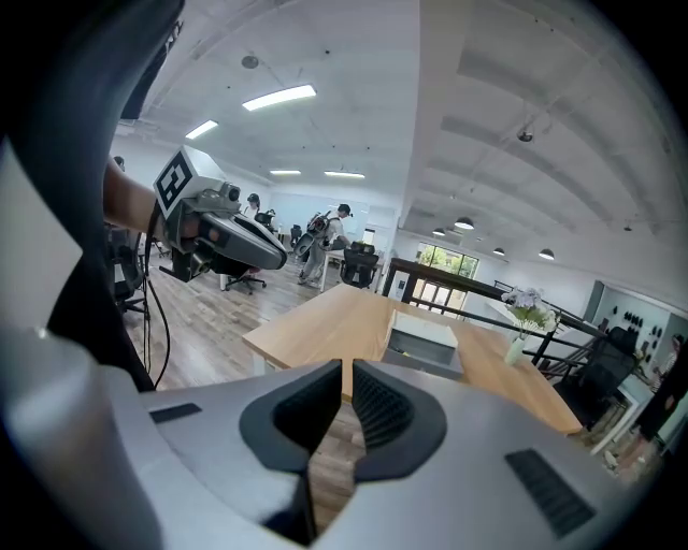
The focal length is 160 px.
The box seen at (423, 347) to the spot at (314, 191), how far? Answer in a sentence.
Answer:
Taking depth into account, the box seen at (423, 347) and the spot at (314, 191) are 6.20 metres apart.
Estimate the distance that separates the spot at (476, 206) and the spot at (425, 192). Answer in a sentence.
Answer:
The distance of the spot at (476, 206) from the spot at (425, 192) is about 1.87 metres.
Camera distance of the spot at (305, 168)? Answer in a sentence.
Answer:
Along the camera's viewing axis, the spot at (305, 168) is 5.17 metres out.
